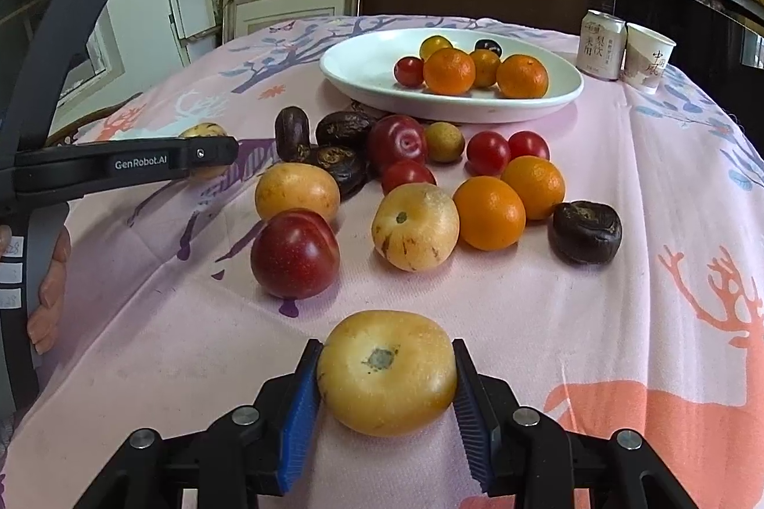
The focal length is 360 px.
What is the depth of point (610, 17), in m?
0.320
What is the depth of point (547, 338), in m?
0.141
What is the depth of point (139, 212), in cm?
22.1
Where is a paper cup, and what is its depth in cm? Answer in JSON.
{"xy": [648, 52], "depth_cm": 30.4}
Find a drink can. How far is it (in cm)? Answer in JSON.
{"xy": [603, 39], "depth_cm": 33.0}
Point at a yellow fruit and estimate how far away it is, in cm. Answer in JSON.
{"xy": [286, 186], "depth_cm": 16.6}
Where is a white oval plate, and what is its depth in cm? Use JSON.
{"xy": [357, 65], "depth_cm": 34.6}
